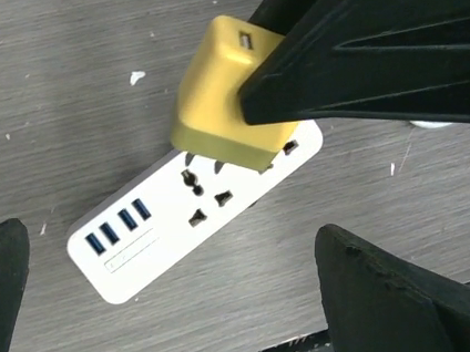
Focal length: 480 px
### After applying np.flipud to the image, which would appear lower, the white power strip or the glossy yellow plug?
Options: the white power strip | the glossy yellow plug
the glossy yellow plug

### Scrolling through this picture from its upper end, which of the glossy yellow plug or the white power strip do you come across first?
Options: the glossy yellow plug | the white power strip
the glossy yellow plug

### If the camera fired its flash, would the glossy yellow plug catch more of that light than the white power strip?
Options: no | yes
yes

